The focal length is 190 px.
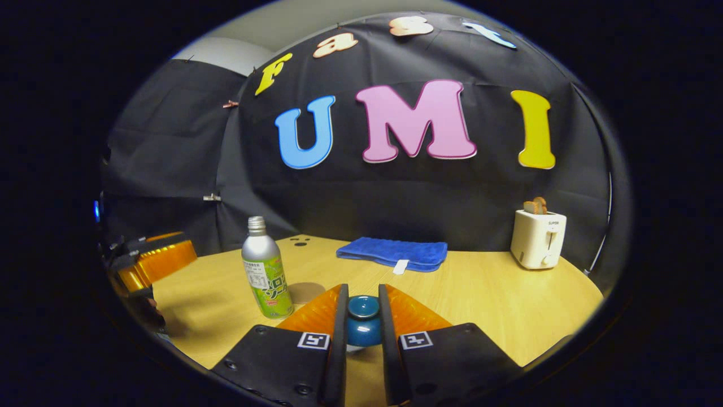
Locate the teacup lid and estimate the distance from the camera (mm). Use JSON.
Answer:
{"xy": [363, 308], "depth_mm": 101}

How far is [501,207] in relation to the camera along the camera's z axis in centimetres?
47.4

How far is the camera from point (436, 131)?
50.5 cm

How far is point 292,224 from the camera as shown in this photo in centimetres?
90.7

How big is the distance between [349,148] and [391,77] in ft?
1.231

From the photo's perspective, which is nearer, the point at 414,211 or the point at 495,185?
the point at 495,185

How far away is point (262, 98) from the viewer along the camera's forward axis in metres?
0.820

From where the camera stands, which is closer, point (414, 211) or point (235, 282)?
point (235, 282)

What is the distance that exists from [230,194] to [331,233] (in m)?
0.751

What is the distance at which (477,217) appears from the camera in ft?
1.725

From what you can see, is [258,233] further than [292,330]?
Yes

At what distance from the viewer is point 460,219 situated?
1.823 ft

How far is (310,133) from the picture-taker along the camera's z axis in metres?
0.708

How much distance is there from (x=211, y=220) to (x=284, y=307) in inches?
41.07

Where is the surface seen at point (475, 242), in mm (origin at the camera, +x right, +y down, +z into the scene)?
(401, 138, 549)

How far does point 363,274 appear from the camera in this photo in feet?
1.588

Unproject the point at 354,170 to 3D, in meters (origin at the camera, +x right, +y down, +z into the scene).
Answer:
(-0.032, -0.162, 0.673)

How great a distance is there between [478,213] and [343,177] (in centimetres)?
52.1
